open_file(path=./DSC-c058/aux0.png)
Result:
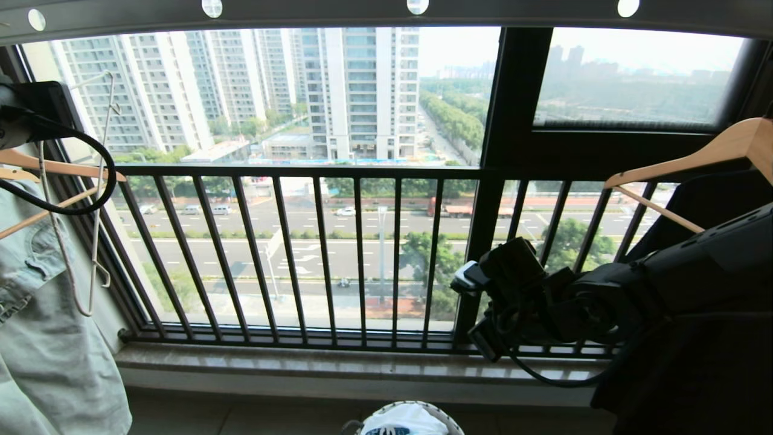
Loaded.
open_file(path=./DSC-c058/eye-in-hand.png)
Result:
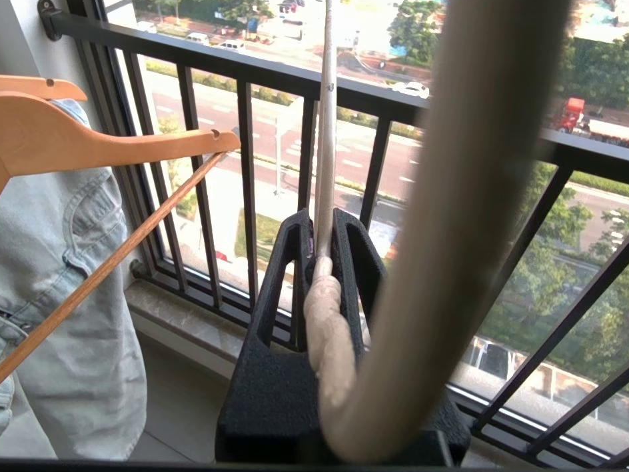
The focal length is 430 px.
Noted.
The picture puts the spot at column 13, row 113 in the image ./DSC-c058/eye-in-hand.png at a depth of 23 cm.
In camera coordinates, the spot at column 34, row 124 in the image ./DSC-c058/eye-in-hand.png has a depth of 25 cm.
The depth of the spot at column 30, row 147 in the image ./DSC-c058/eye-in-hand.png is 25 cm.
